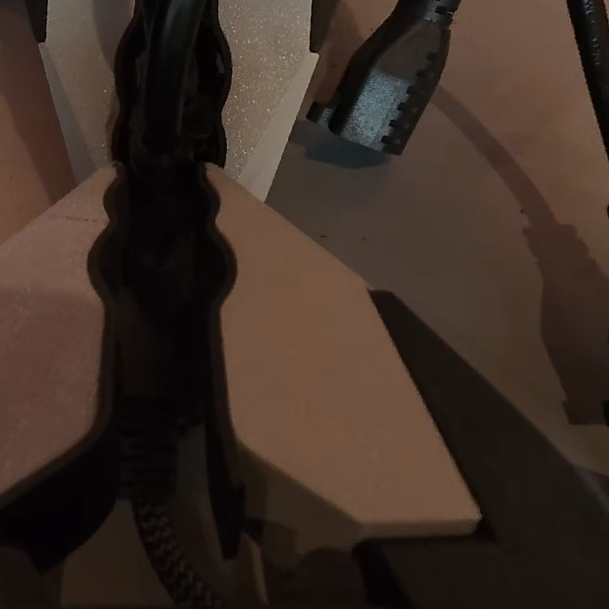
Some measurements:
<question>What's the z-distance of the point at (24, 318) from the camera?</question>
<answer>Along the camera's viewing axis, the point at (24, 318) is 0.084 m out.</answer>
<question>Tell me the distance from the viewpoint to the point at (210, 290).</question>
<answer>In this image, the depth of the point at (210, 290) is roughly 0.112 m.</answer>
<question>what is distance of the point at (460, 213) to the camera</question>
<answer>The z-distance from the camera to the point at (460, 213) is 0.229 m.</answer>
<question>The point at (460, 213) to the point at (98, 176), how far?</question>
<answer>The distance separating the point at (460, 213) and the point at (98, 176) is roughly 0.144 m.</answer>
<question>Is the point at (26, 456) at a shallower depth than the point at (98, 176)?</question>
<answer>yes</answer>
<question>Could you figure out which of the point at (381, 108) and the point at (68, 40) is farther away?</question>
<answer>Between the point at (381, 108) and the point at (68, 40), the object deeper in the scene is the point at (381, 108).</answer>
